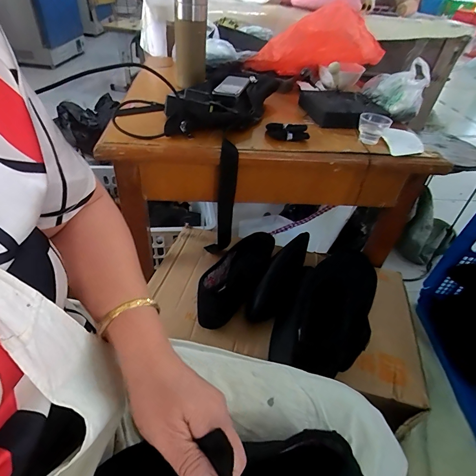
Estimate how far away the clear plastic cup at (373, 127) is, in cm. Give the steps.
Opposite edges: (358, 123), (392, 123)
Actual size ≈ 6.4 cm
Apparent size = 392 - 358 = 34 px
Focal length ≈ 310 px
Distance = focal length × actual size / apparent size = 310 × 6.4 / 34 = 58.4 cm
